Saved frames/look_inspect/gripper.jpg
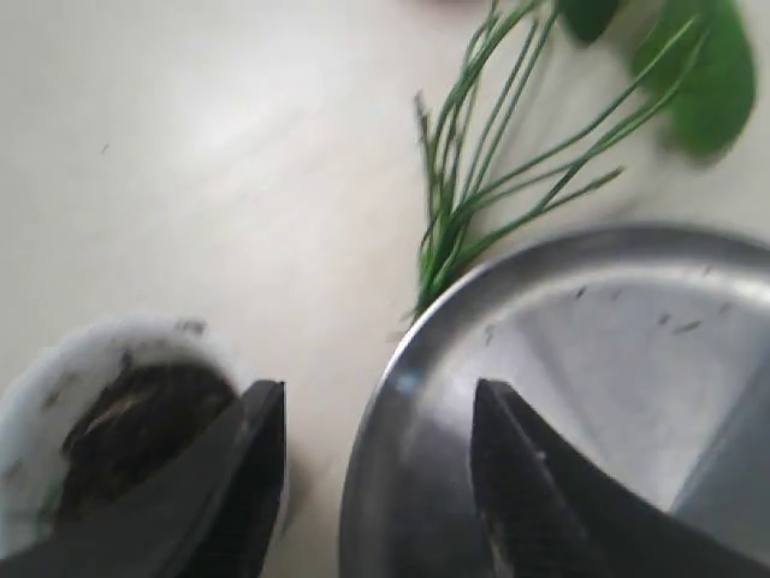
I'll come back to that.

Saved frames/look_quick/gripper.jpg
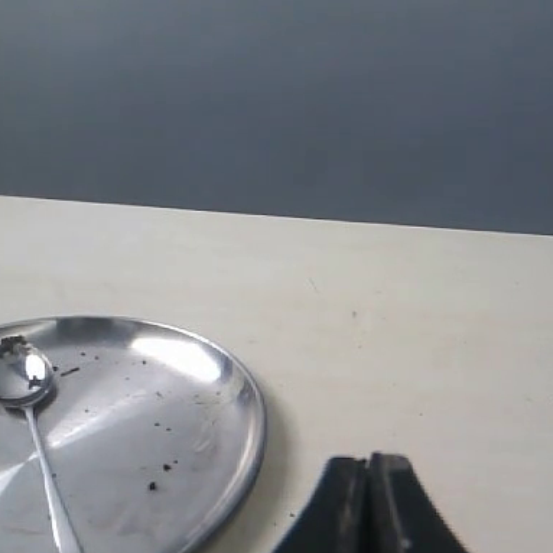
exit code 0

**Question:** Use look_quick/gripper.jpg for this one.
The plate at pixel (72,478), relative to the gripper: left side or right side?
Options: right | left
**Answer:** left

